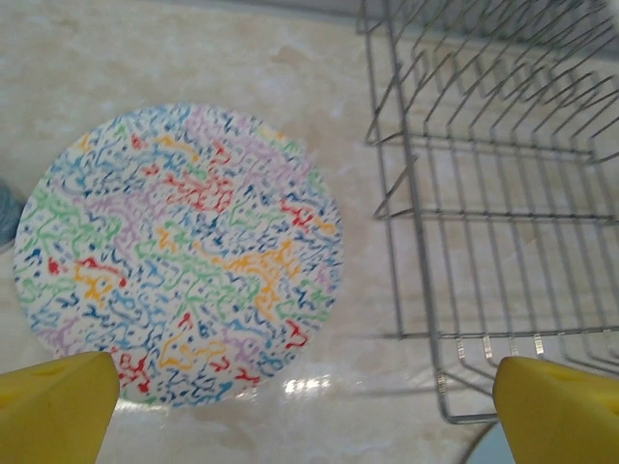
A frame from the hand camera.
Q1. The spot at pixel 263,184 — depth? Measure in meters. A rough figure will do.
A1. 0.34 m.

Q2. Which sits in front relative to the camera, the spot at pixel 473,207 or the spot at pixel 423,352?
A2. The spot at pixel 423,352.

Q3. Would the spot at pixel 605,166 be farther from the viewpoint than the spot at pixel 287,202?
A3. Yes.

Q4. am i right that the spot at pixel 311,450 is further from camera than the spot at pixel 385,180
A4. No.

